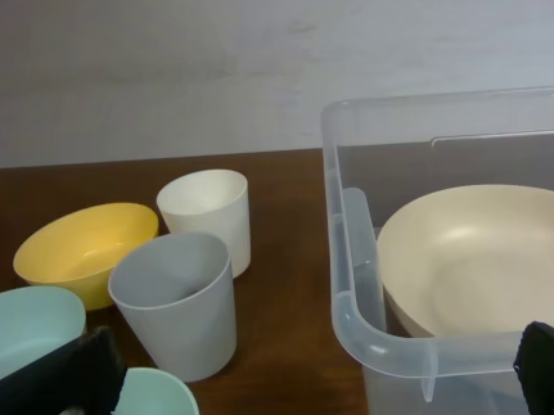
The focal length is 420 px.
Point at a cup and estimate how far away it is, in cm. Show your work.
Position in the image: (170, 282)
Edge pixels: (149, 243), (227, 361)
Apparent size = sqrt((227 - 149)**2 + (361 - 243)**2) = 141 px
Actual size ~ 9.9 cm
Distance from the camera = focal length * actual size / apparent size = 420 * 9.9 / 141 = 29.5 cm
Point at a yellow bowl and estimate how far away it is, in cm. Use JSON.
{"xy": [67, 257], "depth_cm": 39.7}
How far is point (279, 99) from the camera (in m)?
0.60
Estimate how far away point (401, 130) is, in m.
0.38
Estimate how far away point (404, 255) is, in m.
0.33
